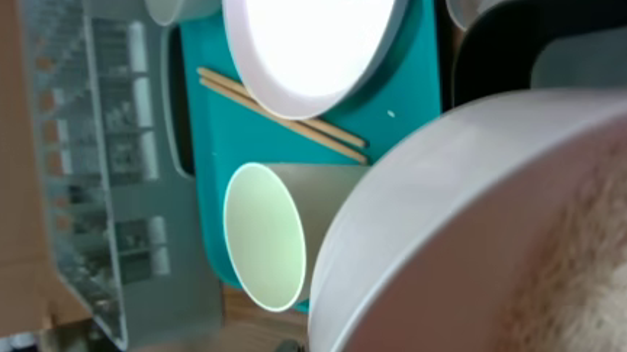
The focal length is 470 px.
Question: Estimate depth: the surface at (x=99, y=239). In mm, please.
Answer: ~766 mm

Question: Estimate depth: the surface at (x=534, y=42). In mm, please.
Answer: ~188 mm

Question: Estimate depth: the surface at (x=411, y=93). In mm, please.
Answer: ~253 mm

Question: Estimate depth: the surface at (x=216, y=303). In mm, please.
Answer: ~493 mm

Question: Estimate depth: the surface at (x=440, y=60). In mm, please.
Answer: ~234 mm

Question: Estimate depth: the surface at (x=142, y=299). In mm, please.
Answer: ~453 mm

